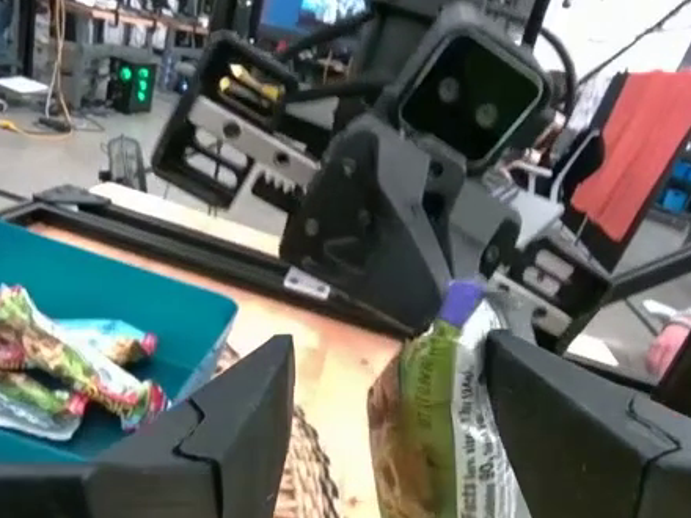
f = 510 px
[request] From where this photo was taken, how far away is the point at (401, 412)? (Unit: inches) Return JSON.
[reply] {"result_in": 4.2}
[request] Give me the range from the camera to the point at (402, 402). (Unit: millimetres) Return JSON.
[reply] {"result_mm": 107}
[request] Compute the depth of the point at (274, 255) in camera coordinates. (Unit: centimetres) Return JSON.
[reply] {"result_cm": 64.4}
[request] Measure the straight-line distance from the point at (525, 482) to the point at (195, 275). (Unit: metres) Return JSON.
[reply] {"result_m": 0.501}
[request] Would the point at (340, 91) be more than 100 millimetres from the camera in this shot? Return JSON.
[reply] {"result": true}
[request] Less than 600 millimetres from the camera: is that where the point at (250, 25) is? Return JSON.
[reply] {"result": false}
